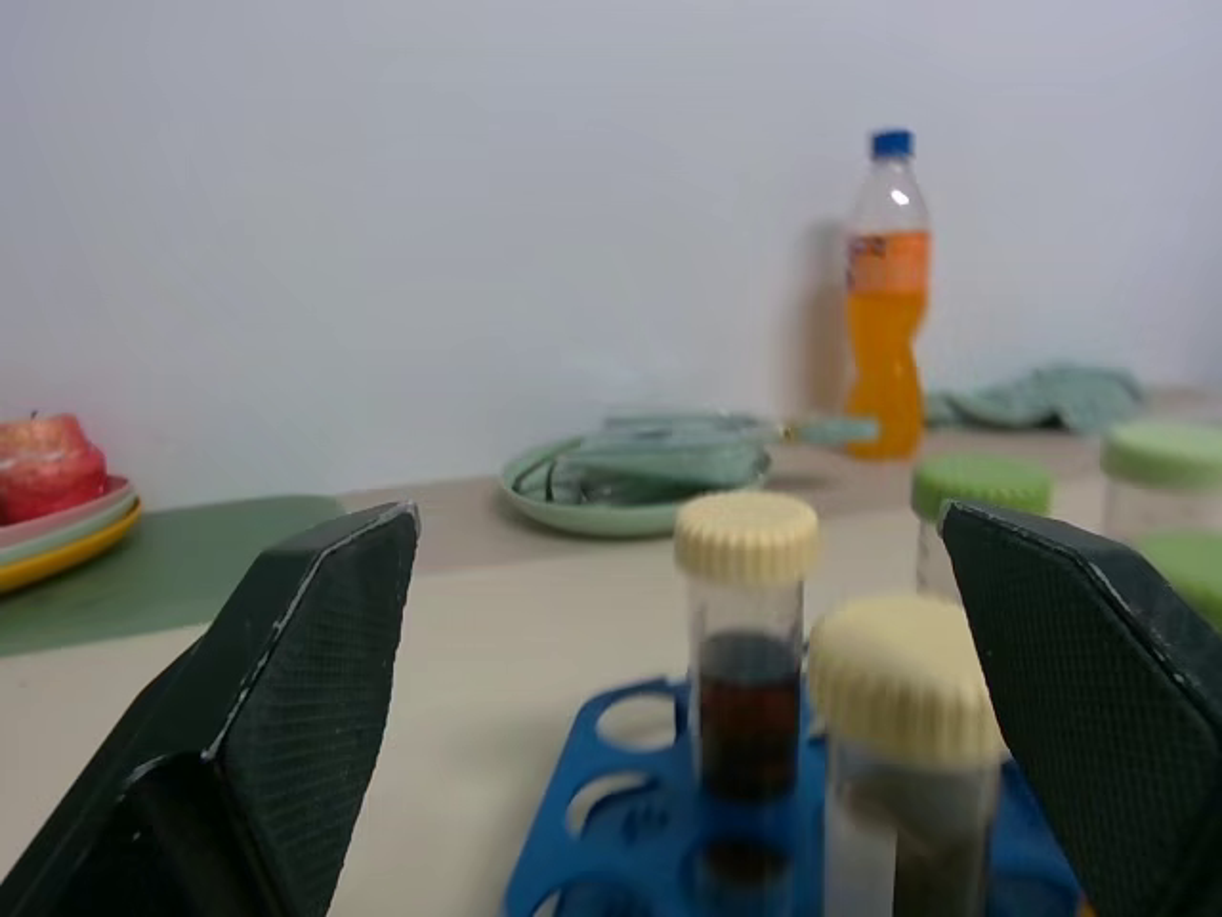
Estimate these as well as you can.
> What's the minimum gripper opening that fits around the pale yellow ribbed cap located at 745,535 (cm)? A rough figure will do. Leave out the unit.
3
